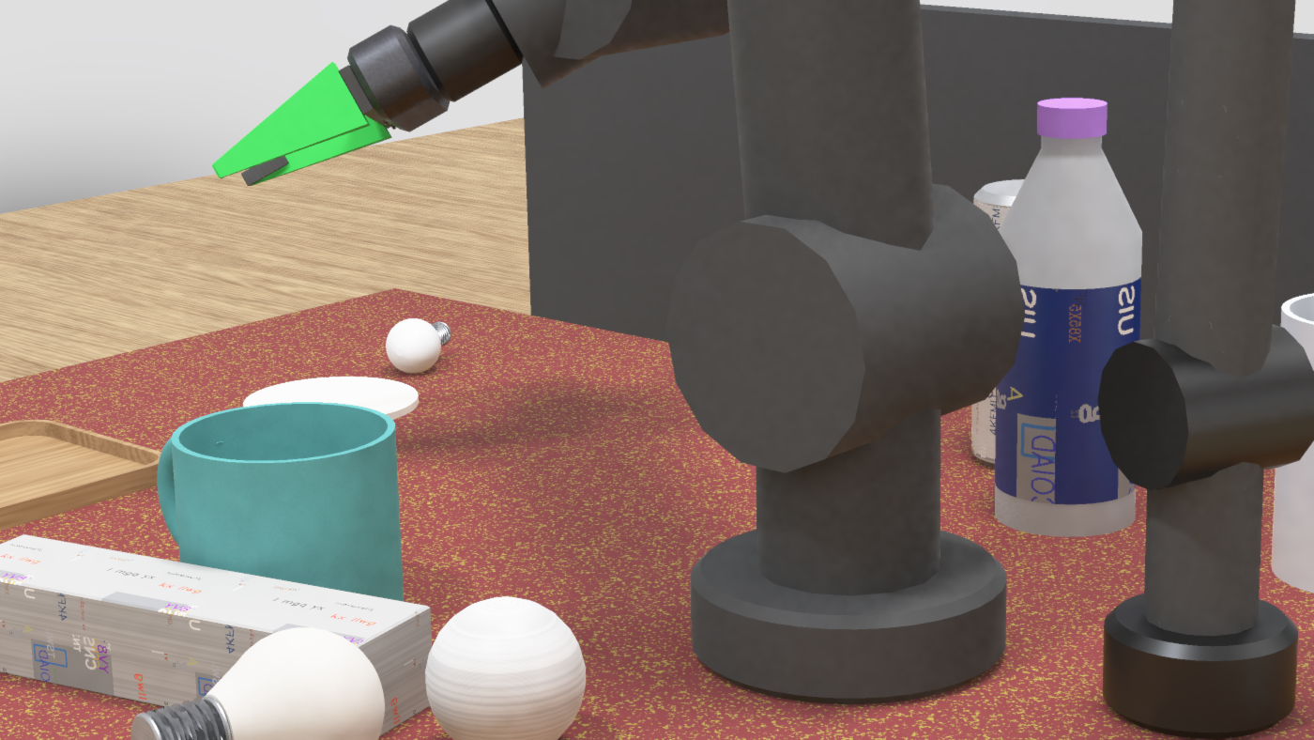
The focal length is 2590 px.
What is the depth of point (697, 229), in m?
1.651
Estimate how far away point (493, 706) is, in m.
0.889
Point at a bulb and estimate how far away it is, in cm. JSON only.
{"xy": [416, 344], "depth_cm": 143.1}
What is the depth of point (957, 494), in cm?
120.8
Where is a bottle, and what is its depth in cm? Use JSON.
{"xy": [1066, 331], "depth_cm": 112.0}
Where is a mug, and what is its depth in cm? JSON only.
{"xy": [288, 501], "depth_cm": 99.5}
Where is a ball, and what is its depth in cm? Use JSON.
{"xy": [505, 672], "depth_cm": 88.8}
